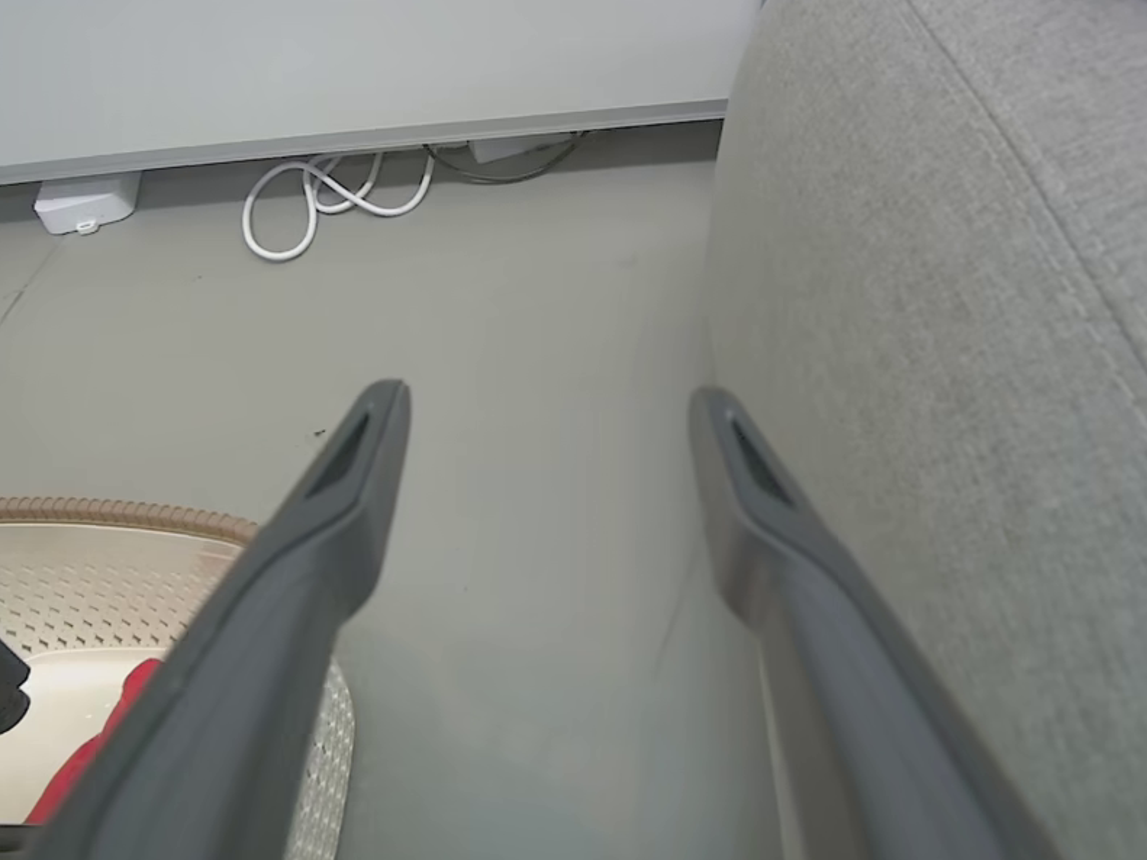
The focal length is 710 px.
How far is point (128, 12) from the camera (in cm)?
58.4
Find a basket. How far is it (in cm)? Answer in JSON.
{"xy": [86, 575], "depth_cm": 37.1}
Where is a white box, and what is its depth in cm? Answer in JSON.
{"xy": [79, 205], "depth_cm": 73.1}
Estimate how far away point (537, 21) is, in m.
0.60
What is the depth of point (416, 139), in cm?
68.6
